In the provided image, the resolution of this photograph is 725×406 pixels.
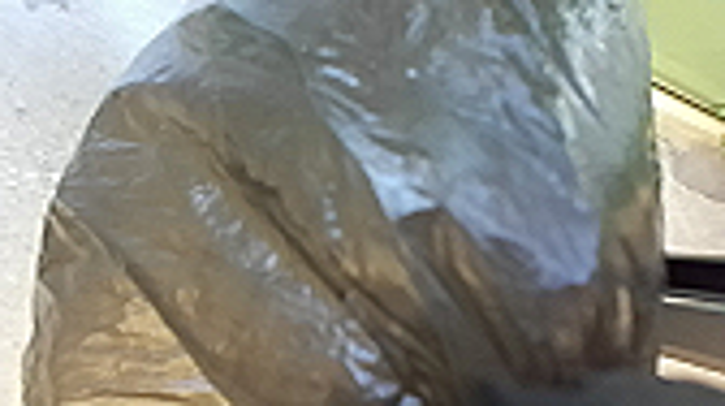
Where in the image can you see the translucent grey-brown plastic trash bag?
(325,239)

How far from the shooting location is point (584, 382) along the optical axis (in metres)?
0.106

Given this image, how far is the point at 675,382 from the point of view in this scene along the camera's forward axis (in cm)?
6.9
